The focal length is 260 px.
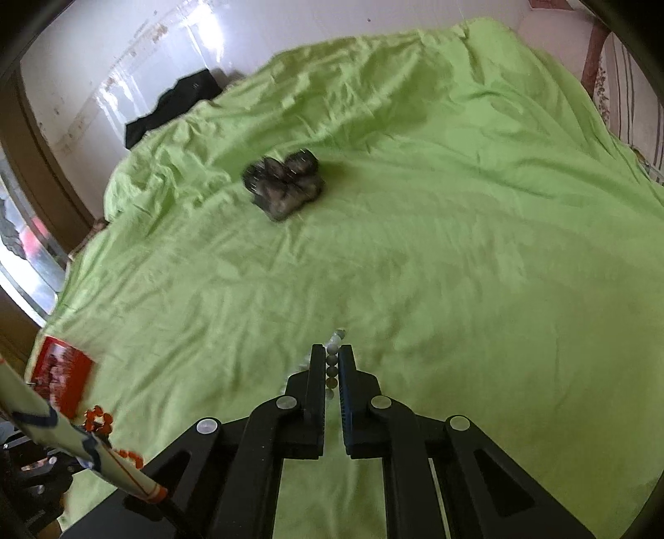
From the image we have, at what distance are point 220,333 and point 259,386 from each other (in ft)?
0.212

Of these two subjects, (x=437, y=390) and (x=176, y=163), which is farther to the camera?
(x=176, y=163)

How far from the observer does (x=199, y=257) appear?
0.933 ft

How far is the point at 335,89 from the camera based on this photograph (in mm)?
285

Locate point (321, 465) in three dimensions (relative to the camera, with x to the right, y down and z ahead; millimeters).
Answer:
(-4, 101, 117)

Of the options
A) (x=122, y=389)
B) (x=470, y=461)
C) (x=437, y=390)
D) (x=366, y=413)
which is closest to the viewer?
(x=470, y=461)

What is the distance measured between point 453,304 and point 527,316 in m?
0.054

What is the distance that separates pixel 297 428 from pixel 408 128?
13.85 inches

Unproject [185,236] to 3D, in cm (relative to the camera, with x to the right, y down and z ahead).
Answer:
(-21.0, -7.4, 33.0)

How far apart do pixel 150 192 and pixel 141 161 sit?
0.127 m

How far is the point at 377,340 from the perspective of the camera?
159 millimetres

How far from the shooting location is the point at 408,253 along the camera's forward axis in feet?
0.633

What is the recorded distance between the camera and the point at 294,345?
0.571ft

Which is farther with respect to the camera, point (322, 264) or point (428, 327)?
point (322, 264)

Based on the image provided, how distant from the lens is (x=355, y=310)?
0.579 ft

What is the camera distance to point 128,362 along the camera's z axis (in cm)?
20.9

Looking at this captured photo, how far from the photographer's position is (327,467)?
0.115 m
